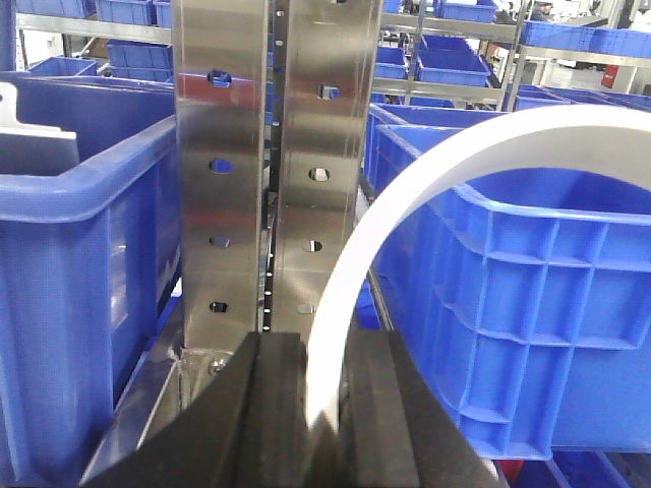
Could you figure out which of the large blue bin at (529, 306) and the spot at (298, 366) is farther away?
the large blue bin at (529, 306)
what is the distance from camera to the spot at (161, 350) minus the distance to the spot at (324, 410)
28.6 centimetres
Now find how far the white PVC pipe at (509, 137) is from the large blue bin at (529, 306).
22.6 centimetres
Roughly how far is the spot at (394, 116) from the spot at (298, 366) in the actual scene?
68.8 centimetres
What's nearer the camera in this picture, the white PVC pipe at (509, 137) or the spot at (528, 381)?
the white PVC pipe at (509, 137)
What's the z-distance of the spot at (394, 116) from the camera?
74.9 centimetres
